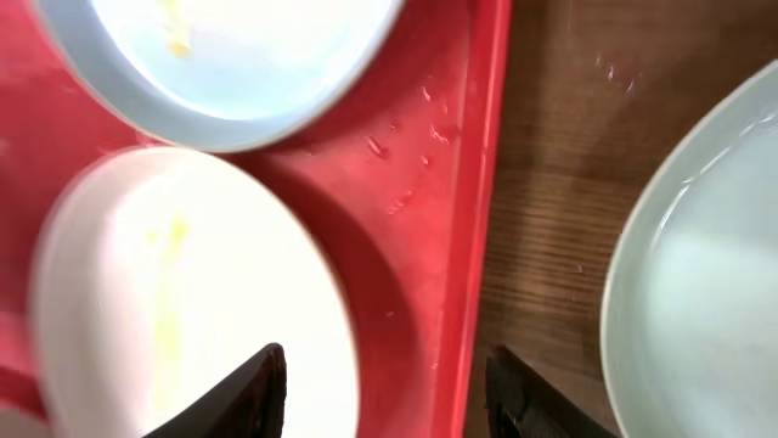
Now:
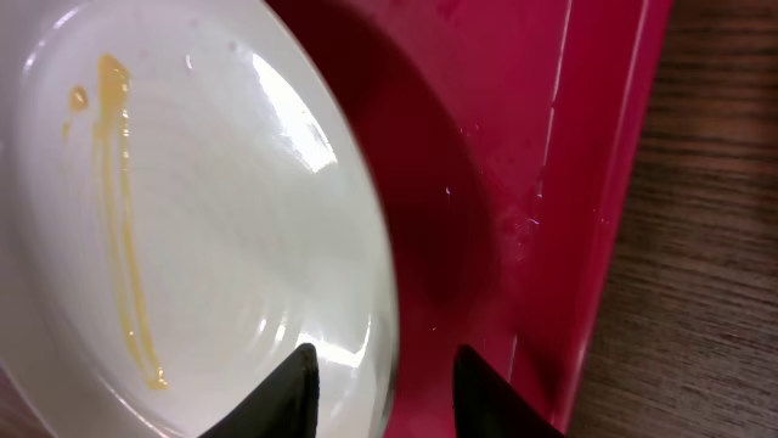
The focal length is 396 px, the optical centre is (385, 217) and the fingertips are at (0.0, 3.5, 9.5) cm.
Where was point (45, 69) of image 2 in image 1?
[129, 217]
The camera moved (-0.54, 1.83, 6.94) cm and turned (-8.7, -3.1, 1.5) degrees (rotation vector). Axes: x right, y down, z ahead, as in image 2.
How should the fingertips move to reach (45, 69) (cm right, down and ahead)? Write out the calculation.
In image 1: (129, 217)
Lens distortion: small
Corrected for the turn = (129, 217) rotated by (8.7, 3.1, -1.5) degrees = (155, 164)
Parallax in x = 155 − 45 = 110 px
Pixels from centre = 155 − 385 = -230 px
Depth = (focal length × move right − pixels from centre × move ahead) ÷ parallax = (396 × (-0.54) − (-230) × 6.94) ÷ 110 = (-213.84 − (-1596.2)) ÷ 110 = 1382.36 ÷ 110 = 12.6 cm
Right of the camera ≈ -11.0 cm
Down from the camera ≈ -4.8 cm
Offset = (right, down, depth) − fingertips = (-11.0, -4.8, 12.6) − (0.0, 3.5, 9.5) = (-11.0, -8.3, 3.1) cm
Between the fingers? no
